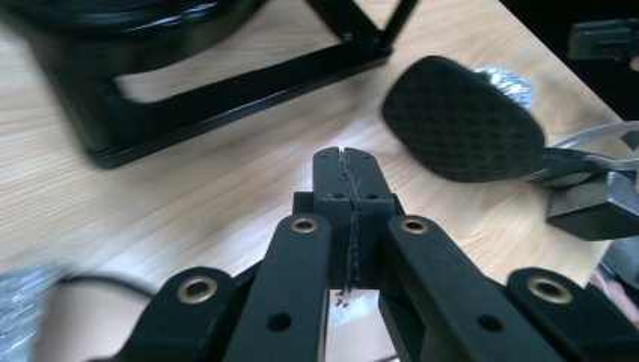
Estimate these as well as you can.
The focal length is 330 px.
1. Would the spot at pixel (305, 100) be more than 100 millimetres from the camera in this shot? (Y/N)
Y
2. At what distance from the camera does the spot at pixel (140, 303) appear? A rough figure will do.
around 171 millimetres
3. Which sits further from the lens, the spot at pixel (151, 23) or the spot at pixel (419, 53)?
the spot at pixel (419, 53)
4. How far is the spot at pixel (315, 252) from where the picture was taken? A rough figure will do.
around 68 millimetres
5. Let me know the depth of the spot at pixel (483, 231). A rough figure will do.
around 266 millimetres
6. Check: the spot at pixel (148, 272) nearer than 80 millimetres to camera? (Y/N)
N
